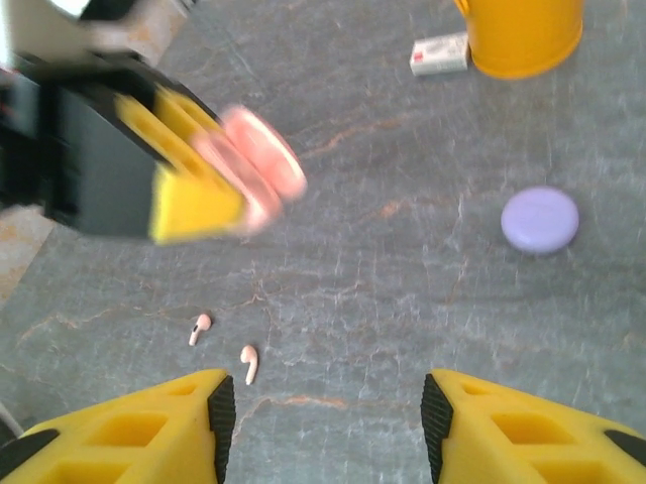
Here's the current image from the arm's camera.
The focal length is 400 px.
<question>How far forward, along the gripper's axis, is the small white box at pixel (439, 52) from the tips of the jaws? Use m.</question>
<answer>0.358 metres</answer>
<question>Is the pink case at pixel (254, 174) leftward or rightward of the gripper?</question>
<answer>left</answer>
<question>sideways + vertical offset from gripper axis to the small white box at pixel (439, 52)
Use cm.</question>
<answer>right: 11.0 centimetres, up: 6.8 centimetres</answer>
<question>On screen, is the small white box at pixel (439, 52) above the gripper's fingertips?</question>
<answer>yes</answer>
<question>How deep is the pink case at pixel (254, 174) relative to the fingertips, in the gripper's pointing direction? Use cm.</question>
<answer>11.0 centimetres</answer>
